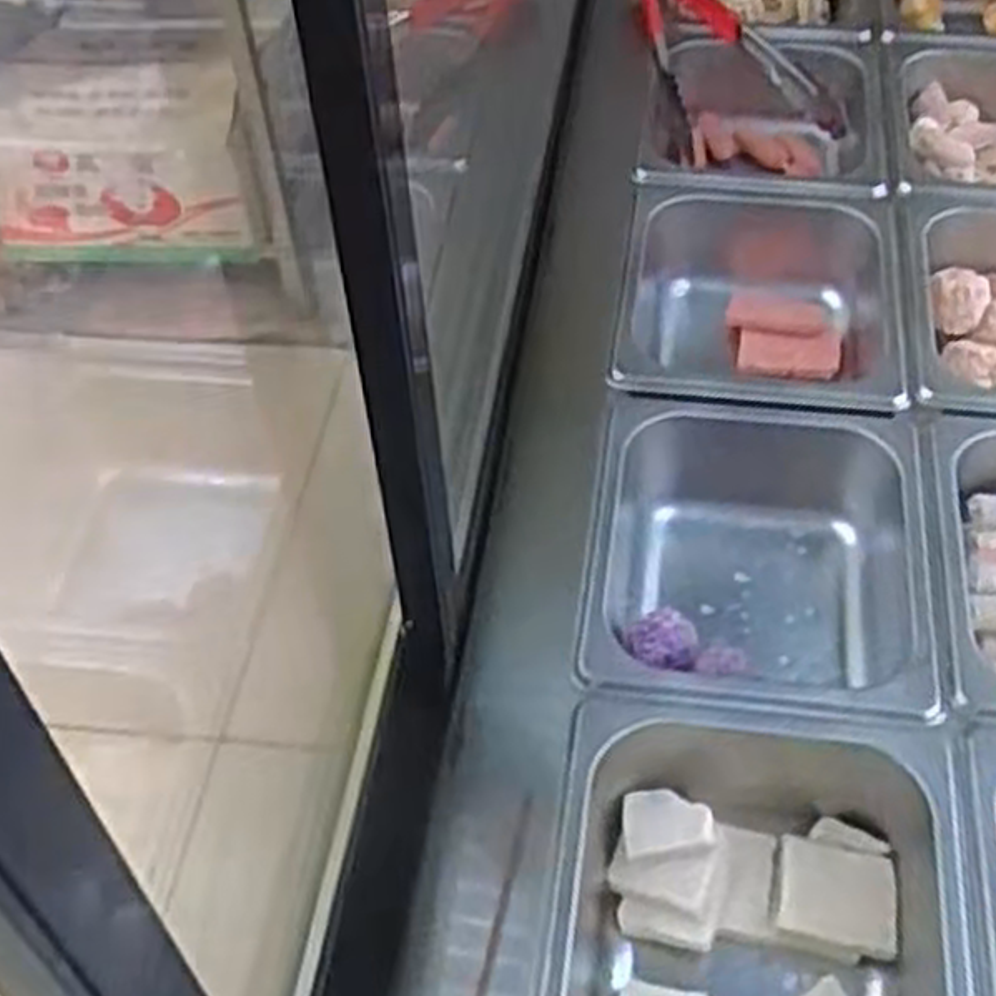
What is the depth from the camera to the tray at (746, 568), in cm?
63.4
